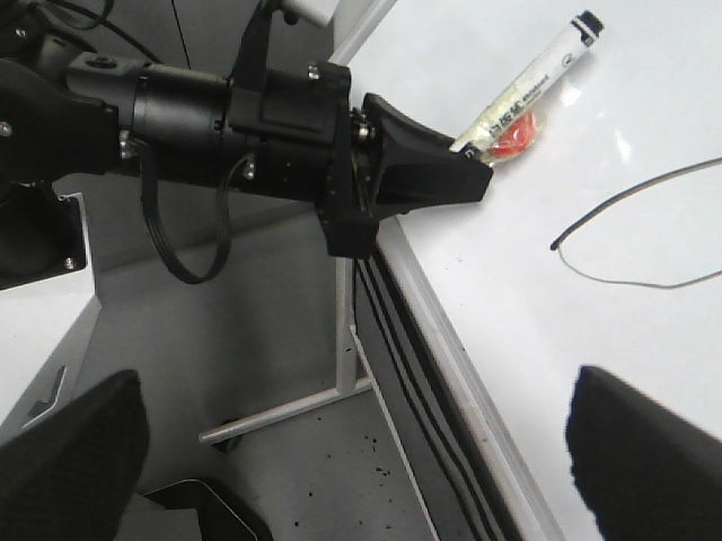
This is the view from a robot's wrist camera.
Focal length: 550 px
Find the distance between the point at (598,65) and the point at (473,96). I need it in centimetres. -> ~7.5 cm
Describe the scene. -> A black robotic arm with a gripper reaches over the edge of a white table, with its tip close to a white marker that has a black end and a red object beside it. A thin dark cable lies on the tabletop, and a grey floor and pale table legs are visible below. Two dark, blurry shapes intrude at the bottom corners of the view.
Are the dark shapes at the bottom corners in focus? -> No, they are blurry.
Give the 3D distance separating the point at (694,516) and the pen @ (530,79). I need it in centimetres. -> ~25.3 cm
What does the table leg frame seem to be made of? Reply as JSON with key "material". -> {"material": "metal"}
